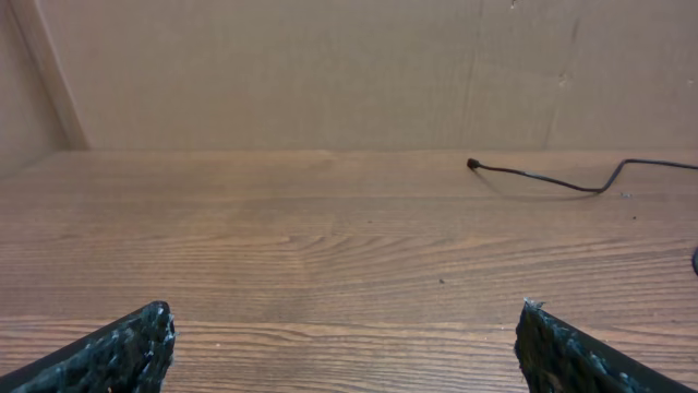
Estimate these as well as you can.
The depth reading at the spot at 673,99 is 22 inches.
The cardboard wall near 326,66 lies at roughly 22 inches from the camera.
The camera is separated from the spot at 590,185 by 20 inches.
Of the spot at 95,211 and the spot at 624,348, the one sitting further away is the spot at 95,211.
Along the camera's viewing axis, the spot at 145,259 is 15 inches out.
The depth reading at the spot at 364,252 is 15 inches.
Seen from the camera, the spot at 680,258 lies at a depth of 14 inches.
